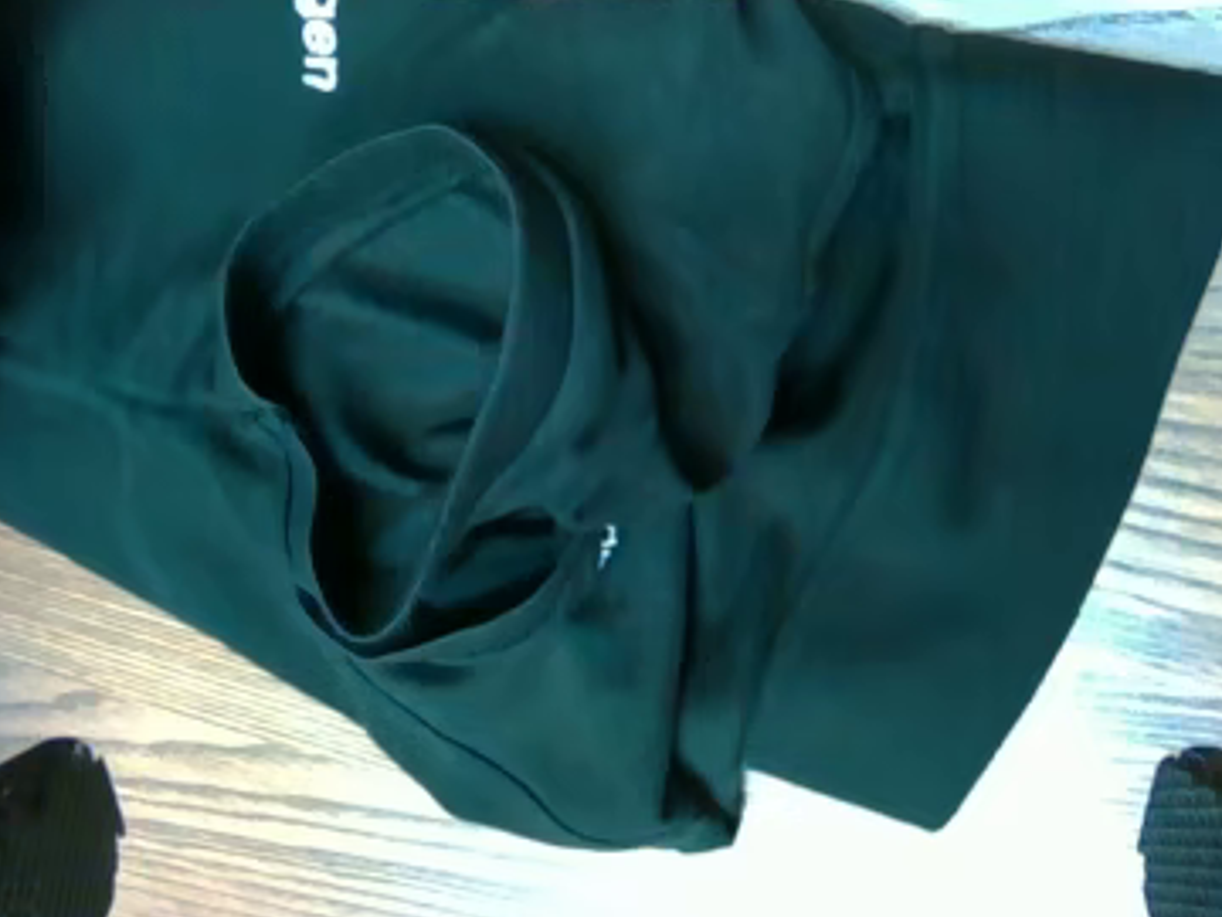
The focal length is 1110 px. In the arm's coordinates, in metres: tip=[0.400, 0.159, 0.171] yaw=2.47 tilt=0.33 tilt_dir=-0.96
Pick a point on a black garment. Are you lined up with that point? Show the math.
Black garment: pixel (558, 341)
Spot straight below the gripper: (858, 339)
Error right in the image: about -0.054 m
Error up in the image: about 0.004 m
Image right, in the arm's axes = (cos(yaw), sin(yaw)) = (cos(2.47), sin(2.47)) = (-0.783, 0.622)
Image up, in the arm's axes = (-sin(yaw), cos(yaw)) = (-0.622, -0.783)
Move = error right * image right + error up * image up = -0.054 * (-0.783, 0.622) + 0.004 * (-0.622, -0.783) = (0.040, -0.037) m
Goal = tip + move = (0.400, 0.159) + (0.040, -0.037) = (0.440, 0.122) m
Distance to move = sqrt(0.040^2 + (-0.037)^2) = 0.054 m
Lined up (within 0.02 m)? 0.054 >= 0.02, so no
